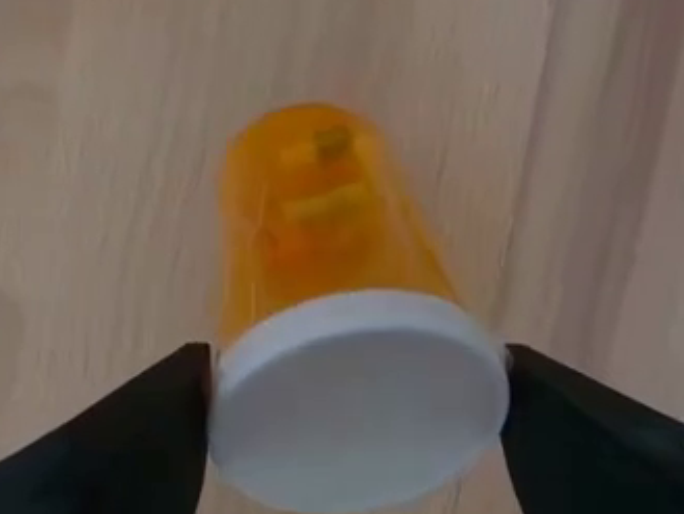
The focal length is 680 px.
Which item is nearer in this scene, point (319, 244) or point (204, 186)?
point (319, 244)

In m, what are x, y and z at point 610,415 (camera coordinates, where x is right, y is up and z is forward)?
(0.032, -0.019, 0.081)

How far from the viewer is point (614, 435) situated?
76 mm

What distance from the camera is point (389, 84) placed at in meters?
0.16

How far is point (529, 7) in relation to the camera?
0.967ft

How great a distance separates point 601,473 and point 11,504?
6.2 centimetres

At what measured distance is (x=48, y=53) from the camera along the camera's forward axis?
0.536ft

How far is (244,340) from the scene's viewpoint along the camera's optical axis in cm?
9.2

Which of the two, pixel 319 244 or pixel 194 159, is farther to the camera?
pixel 194 159

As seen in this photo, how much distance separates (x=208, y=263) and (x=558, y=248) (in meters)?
0.18

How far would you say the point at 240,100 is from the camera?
0.16 meters

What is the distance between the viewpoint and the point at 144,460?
2.79 inches

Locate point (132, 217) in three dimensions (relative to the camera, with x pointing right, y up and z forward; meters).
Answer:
(-0.052, 0.010, 0.163)

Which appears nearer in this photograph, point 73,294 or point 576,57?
point 73,294

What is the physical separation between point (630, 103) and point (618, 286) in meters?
0.08

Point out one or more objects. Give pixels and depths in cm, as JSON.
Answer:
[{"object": "tilted orange bottle", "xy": [329, 225], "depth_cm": 12.6}]

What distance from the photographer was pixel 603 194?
29.4 centimetres
